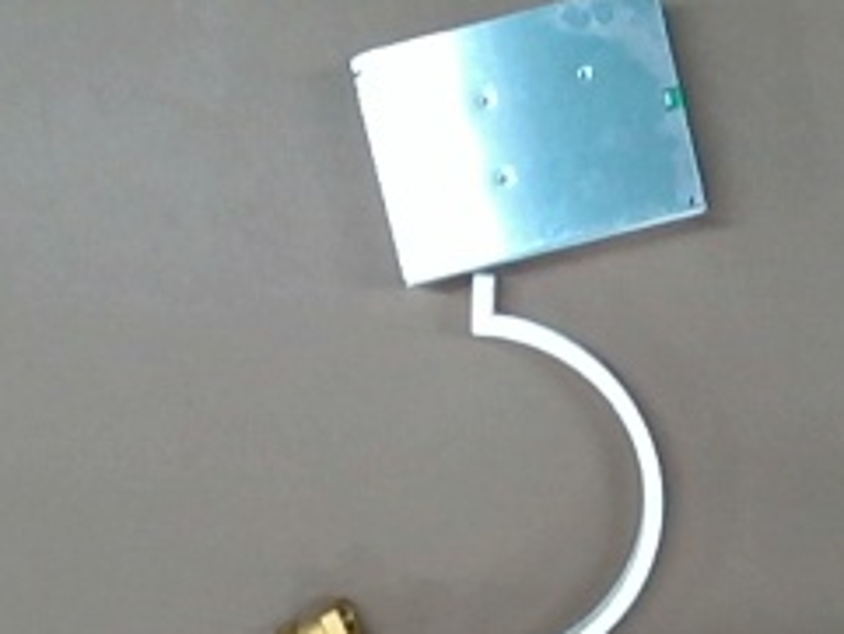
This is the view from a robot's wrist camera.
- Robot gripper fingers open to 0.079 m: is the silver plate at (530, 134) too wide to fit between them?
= yep
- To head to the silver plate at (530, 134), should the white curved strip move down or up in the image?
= up
